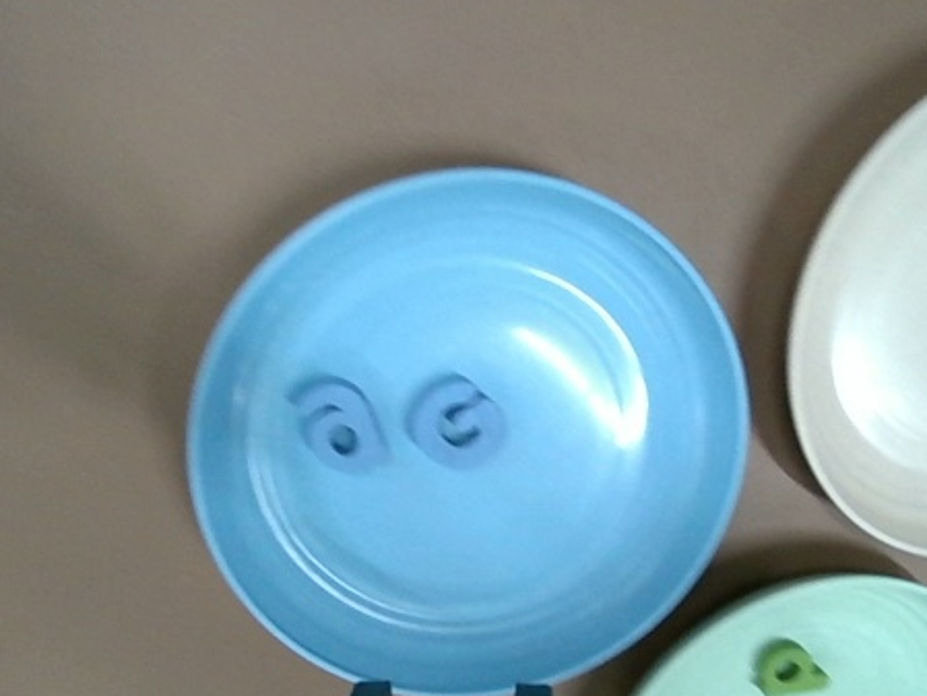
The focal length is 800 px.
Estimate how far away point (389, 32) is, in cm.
25.4
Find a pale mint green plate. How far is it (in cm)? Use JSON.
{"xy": [905, 657], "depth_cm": 37.5}
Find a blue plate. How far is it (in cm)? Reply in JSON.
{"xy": [469, 420], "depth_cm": 28.9}
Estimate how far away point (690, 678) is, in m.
0.360
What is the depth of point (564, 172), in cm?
27.8
